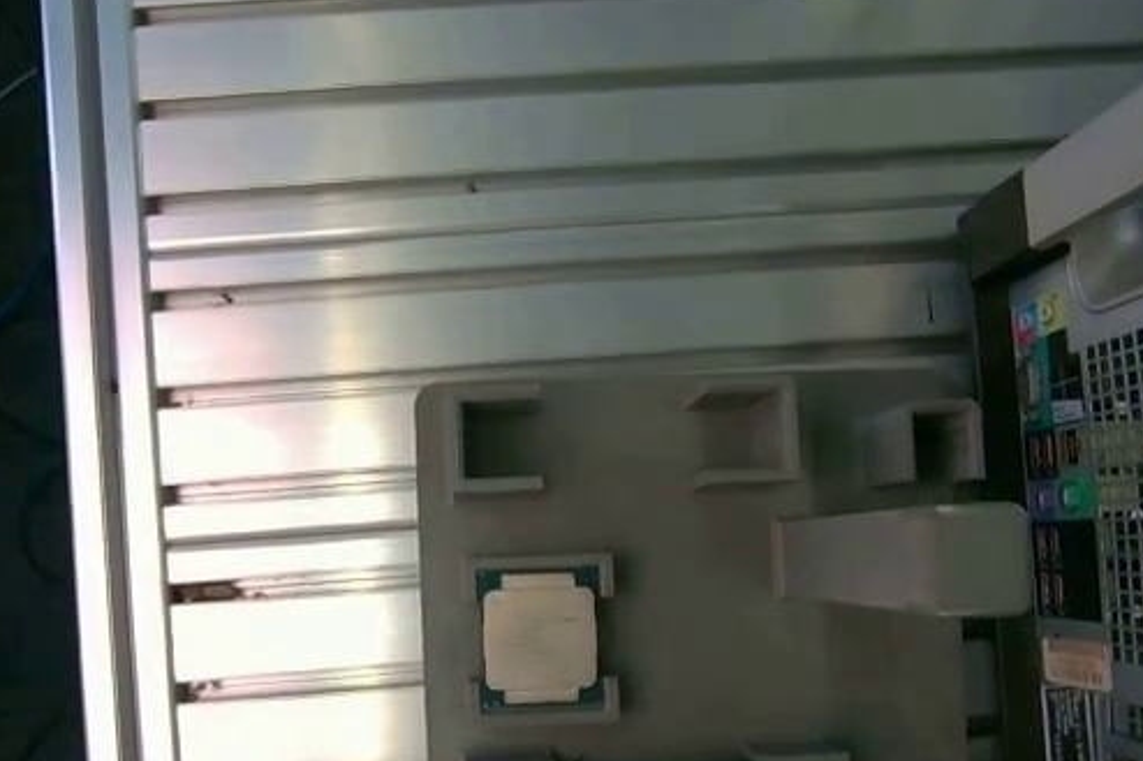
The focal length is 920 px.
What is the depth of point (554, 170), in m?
0.38
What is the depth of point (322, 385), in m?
0.37
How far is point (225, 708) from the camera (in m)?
0.37
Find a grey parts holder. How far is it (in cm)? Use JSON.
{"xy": [686, 718], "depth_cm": 36.4}
